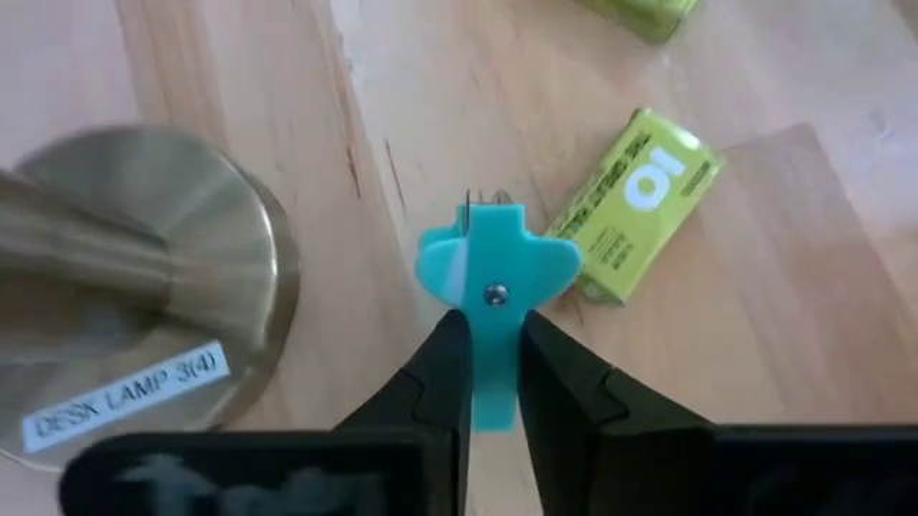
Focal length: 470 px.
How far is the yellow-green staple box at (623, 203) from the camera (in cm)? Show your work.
Actual size ~ 2.6 cm
Endpoints: (590, 178), (669, 237)
Apparent size = sqrt((669 - 590)**2 + (237 - 178)**2) = 99 px
Distance = focal length * actual size / apparent size = 470 * 2.6 / 99 = 12.3 cm
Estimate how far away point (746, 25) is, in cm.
15.3
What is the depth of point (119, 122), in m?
0.155
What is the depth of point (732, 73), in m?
0.149
